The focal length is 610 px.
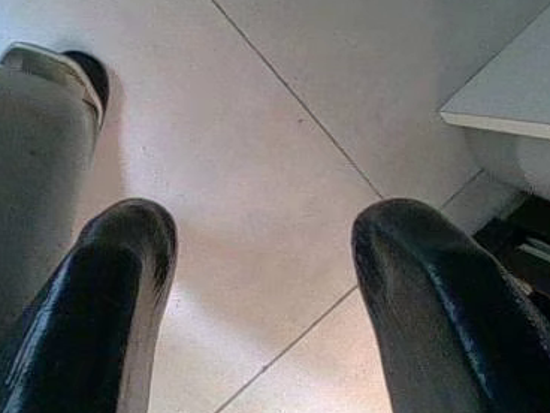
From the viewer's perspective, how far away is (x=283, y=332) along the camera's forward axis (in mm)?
680

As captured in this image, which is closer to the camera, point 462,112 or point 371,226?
point 371,226

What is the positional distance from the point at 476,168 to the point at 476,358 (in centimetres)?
66.2

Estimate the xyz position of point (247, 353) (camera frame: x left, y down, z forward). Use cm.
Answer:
(3.3, 16.2, 67.5)

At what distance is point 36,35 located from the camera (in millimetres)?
541

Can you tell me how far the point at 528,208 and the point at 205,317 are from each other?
0.37m

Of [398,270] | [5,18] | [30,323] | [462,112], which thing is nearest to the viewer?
[30,323]

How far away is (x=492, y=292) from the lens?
0.235 feet

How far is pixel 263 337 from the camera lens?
2.226ft

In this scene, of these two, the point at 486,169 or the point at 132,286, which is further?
the point at 486,169

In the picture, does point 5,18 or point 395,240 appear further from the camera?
point 5,18

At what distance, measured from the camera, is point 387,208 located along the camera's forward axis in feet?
0.32

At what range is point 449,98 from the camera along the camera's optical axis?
66.4 centimetres

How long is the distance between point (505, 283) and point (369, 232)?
0.03m

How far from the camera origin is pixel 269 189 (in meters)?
0.64

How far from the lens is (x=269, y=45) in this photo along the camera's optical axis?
1.974ft

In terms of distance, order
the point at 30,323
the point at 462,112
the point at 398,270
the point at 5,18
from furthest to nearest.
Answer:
the point at 462,112 > the point at 5,18 > the point at 398,270 > the point at 30,323

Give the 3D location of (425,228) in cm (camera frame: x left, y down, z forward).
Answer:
(-2.0, 0.3, 8.6)

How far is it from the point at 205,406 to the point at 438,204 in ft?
1.13

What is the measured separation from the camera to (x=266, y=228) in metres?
0.65

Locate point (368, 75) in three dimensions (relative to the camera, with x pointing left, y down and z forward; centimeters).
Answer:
(-9.6, -13.8, 63.5)

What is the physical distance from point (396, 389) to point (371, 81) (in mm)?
573
